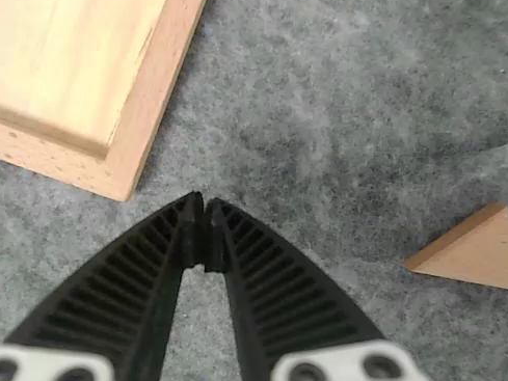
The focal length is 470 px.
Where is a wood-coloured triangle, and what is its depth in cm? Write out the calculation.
Location: (484, 253)
Endpoints: (480, 283), (495, 204)
Apparent size = √((495 - 480)² + (283 - 204)²) = 80 px
Actual size ≈ 2.4 cm
Distance = focal length × actual size / apparent size = 470 × 2.4 / 80 = 14.1 cm
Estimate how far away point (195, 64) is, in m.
0.14
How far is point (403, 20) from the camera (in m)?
0.14
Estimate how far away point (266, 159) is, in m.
0.14
